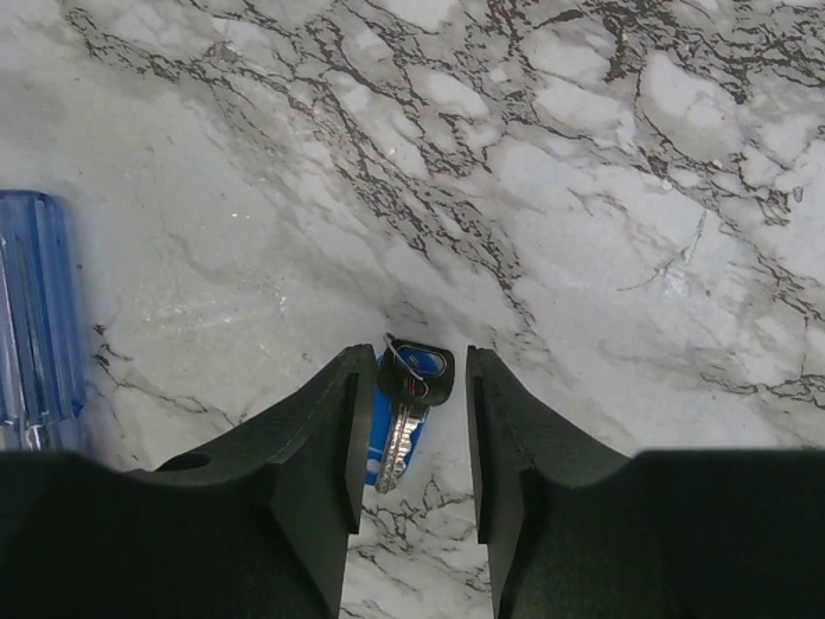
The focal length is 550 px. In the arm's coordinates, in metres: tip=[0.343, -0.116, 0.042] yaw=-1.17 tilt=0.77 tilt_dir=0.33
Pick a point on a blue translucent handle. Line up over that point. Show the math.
Blue translucent handle: at (36, 313)
Where the gripper would land: (418, 343)
Gap right in the image ≈ -0.110 m
Gap up in the image ≈ 0.012 m
Image right, in the arm's axes = (cos(yaw), sin(yaw)) = (cos(-1.17), sin(-1.17)) = (0.390, -0.921)
Image up, in the arm's axes = (-sin(yaw), cos(yaw)) = (0.921, 0.390)
Move = gap right × image right + gap up × image up = -0.110 × (0.390, -0.921) + 0.012 × (0.921, 0.390) = (-0.032, 0.106) m
Goal = tip + move = (0.343, -0.116) + (-0.032, 0.106) = (0.311, -0.010) m
Length of the move = √((-0.032)² + 0.106²) = 0.111 m
Lined up to begin with (within 0.02 m)? 0.111 ≥ 0.02, so no
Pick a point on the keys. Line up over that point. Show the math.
Keys: at (399, 426)
Where the gripper would land: (418, 343)
Gap right in the image ≈ -0.006 m
Gap up in the image ≈ -0.026 m
Image right, in the arm's axes = (cos(yaw), sin(yaw)) = (cos(-1.17), sin(-1.17)) = (0.390, -0.921)
Image up, in the arm's axes = (-sin(yaw), cos(yaw)) = (0.921, 0.390)
Move = gap right × image right + gap up × image up = -0.006 × (0.390, -0.921) + (-0.026) × (0.921, 0.390) = (-0.026, -0.005) m
Goal = tip + move = (0.343, -0.116) + (-0.026, -0.005) = (0.317, -0.121) m
Length of the move = √((-0.026)² + (-0.005)²) = 0.026 m
Lined up to begin with (within 0.02 m)? 0.026 ≥ 0.02, so no
